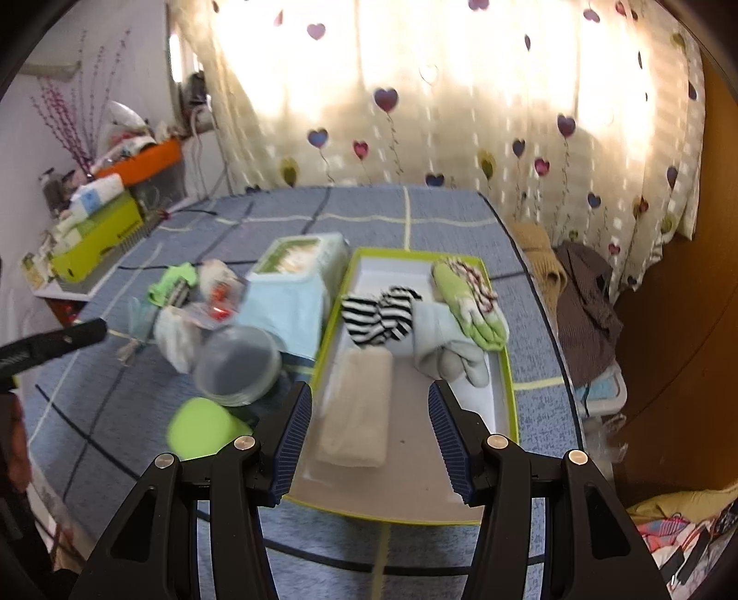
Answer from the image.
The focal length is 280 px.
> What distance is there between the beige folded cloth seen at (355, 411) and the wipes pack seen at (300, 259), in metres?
0.151 m
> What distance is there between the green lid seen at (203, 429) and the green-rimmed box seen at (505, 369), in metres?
0.232 m
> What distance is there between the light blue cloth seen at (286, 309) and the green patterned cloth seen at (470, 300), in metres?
0.154 m
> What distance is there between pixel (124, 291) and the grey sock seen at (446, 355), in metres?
0.534 m
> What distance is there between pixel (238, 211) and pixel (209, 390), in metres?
0.493 m
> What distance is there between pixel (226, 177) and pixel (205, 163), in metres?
0.164 m
